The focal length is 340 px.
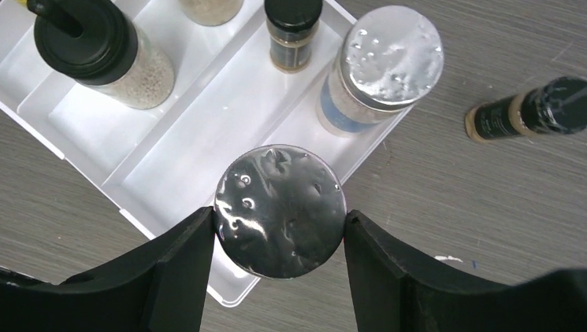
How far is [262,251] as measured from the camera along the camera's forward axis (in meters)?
0.14

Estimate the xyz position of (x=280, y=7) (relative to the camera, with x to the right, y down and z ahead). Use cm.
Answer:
(-0.9, -10.9, 23.6)

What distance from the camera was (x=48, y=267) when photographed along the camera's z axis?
333mm

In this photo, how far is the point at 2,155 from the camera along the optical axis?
13.18 inches

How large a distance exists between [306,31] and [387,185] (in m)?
0.17

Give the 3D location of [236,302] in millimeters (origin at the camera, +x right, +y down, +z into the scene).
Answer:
(-50, 121, 296)

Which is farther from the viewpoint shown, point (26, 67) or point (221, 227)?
point (26, 67)

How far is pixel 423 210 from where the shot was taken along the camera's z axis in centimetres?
34.4

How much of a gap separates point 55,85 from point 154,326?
32.8cm

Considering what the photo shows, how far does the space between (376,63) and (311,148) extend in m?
0.16

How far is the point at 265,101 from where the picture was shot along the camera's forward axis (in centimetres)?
34.0

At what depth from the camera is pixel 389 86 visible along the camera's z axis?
19.1cm

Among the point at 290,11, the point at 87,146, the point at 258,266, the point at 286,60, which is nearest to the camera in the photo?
the point at 258,266

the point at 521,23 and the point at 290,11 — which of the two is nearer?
the point at 290,11

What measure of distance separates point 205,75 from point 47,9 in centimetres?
15.0

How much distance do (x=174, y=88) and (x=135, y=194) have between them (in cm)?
11.3

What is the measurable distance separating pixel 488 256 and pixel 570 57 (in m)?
0.22

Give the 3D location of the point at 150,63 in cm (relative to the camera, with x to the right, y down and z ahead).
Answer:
(-11.8, -8.5, 27.9)

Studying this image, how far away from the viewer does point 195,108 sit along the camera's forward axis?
339 millimetres

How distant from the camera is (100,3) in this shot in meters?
0.23

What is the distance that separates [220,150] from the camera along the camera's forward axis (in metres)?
0.34

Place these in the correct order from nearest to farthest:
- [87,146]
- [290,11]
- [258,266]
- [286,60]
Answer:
[258,266], [290,11], [286,60], [87,146]

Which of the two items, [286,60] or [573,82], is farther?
[286,60]
